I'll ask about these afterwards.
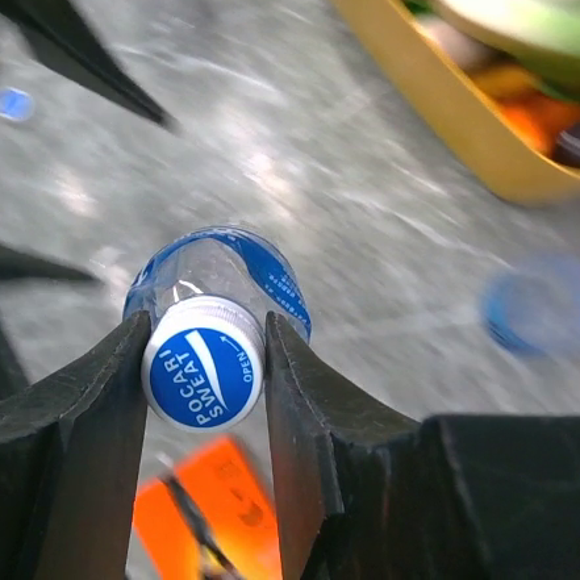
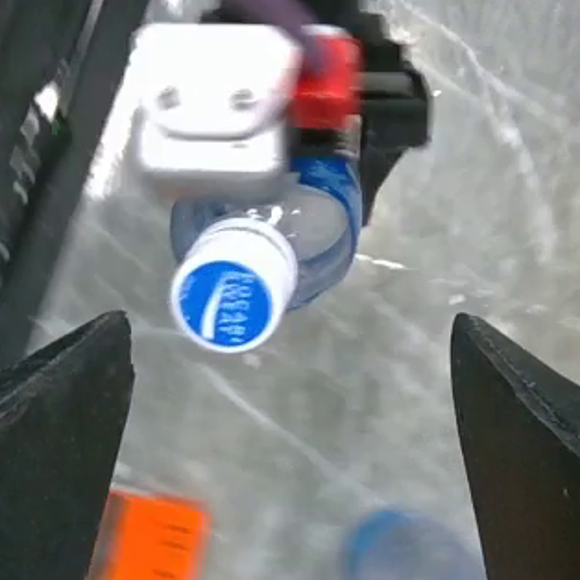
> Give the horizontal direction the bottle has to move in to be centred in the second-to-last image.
right
